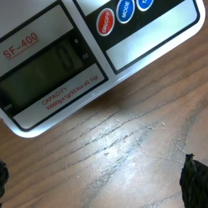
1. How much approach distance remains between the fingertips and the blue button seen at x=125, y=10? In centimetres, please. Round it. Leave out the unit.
6
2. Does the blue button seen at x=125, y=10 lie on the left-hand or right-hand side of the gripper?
right
